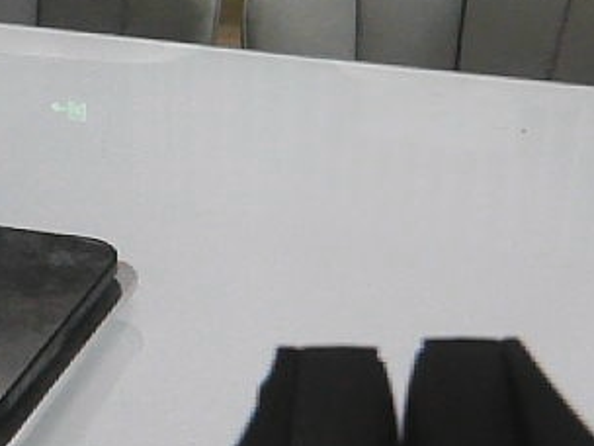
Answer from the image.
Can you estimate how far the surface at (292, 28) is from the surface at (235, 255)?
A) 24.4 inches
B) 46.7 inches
A) 24.4 inches
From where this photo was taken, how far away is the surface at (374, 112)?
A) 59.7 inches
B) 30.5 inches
B) 30.5 inches
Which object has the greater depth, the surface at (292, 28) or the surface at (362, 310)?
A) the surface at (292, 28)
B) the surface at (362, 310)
A) the surface at (292, 28)
